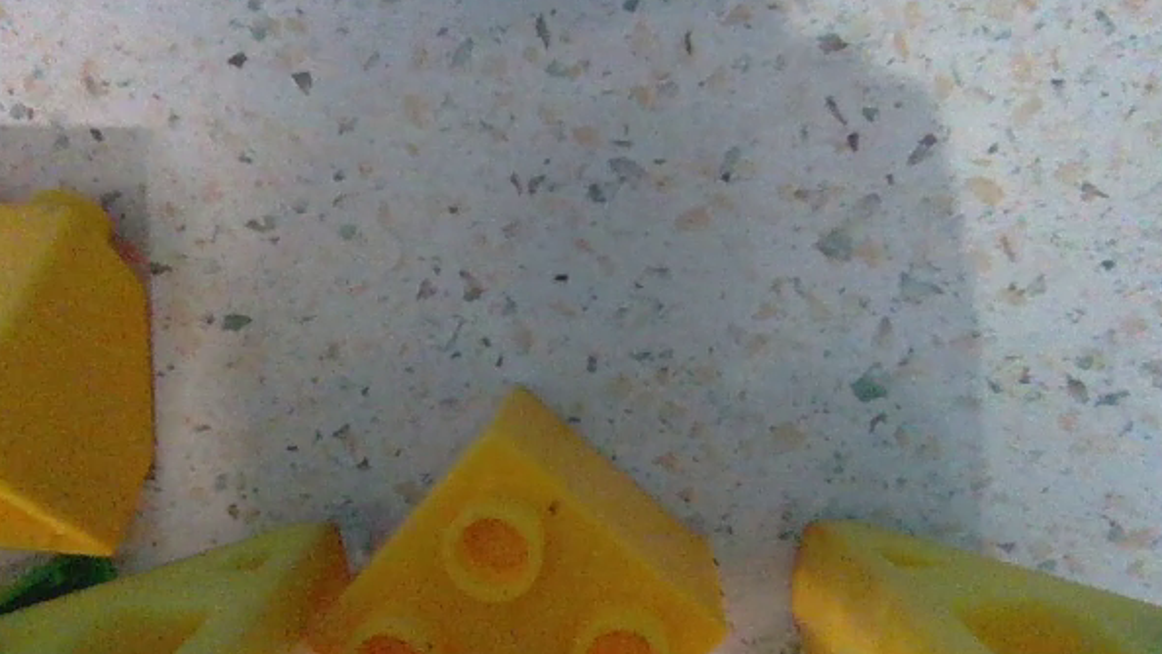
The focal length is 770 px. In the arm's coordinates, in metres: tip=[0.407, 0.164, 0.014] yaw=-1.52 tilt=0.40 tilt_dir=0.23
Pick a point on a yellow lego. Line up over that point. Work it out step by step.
Yellow lego: at (538, 606)
Spot straight below the gripper: (571, 560)
Error right in the picture: about -0.002 m
Error up in the picture: about 0.003 m
Picture right, in the arm's axes = (cos(yaw), sin(yaw)) = (cos(-1.52), sin(-1.52)) = (0.051, -0.999)
Picture up, in the arm's axes = (-sin(yaw), cos(yaw)) = (0.999, 0.051)
Move = error right * picture right + error up * picture up = -0.002 * (0.051, -0.999) + 0.003 * (0.999, 0.051) = (0.003, 0.002) m
Goal = tip + move = (0.407, 0.164) + (0.003, 0.002) = (0.410, 0.166) m
Distance to move = sqrt(0.003^2 + 0.002^2) = 0.004 m
Lined up to begin with (within 0.02 m)? 0.004 < 0.02, so yes
